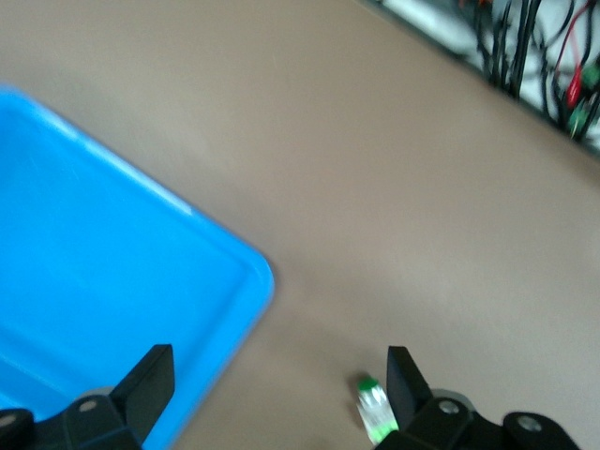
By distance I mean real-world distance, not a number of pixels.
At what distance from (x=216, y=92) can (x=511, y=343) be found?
17.34 inches

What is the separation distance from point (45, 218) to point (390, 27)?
41.0cm

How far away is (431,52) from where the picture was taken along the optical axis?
0.39 meters

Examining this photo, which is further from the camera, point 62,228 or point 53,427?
point 62,228

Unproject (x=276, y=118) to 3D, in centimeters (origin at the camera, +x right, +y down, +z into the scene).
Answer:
(-2.8, -11.6, 38.3)

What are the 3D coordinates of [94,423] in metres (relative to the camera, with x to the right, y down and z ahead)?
(-0.056, 0.052, 0.096)

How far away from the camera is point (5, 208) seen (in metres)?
0.36

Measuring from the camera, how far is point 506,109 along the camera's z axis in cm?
40.3

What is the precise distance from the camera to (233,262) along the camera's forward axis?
38.7 cm

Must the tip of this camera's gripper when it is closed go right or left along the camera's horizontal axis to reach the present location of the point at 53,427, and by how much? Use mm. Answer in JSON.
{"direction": "left", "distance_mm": 60}

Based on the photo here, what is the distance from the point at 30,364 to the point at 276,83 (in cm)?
38.6

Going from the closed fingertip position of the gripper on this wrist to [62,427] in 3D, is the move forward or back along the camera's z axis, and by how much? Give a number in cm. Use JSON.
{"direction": "back", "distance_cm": 6.6}

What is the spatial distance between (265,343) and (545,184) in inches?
14.44

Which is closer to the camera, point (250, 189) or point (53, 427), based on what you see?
point (53, 427)

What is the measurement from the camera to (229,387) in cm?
39.7

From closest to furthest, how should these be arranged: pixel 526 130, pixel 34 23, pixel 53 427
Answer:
pixel 53 427, pixel 34 23, pixel 526 130

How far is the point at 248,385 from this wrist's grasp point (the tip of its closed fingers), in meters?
0.27

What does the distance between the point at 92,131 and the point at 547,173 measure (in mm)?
498

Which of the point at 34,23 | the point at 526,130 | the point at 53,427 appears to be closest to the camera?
the point at 53,427

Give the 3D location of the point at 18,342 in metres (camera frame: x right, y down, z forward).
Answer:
(-0.292, 0.116, 0.369)

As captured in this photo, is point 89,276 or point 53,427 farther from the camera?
point 89,276

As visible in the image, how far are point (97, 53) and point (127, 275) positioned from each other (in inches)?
8.86

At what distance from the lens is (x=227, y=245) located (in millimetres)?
360

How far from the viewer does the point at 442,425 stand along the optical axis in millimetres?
96

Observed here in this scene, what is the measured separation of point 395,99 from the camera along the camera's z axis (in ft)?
1.29

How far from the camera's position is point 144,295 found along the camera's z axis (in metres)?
0.38

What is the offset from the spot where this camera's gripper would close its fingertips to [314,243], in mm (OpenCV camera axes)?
(23, -47, 232)
